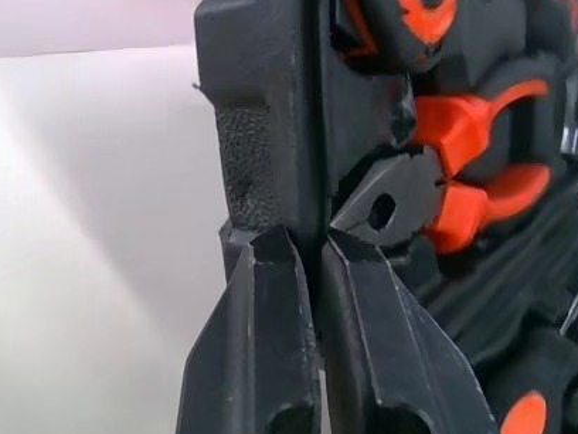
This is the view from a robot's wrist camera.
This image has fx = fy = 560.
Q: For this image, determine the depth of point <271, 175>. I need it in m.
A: 0.099
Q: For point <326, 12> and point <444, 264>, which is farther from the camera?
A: point <444, 264>
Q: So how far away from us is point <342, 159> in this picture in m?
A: 0.112
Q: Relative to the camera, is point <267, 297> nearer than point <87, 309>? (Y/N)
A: Y
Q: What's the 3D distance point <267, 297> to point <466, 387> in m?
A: 0.026
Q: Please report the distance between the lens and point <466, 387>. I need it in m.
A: 0.065
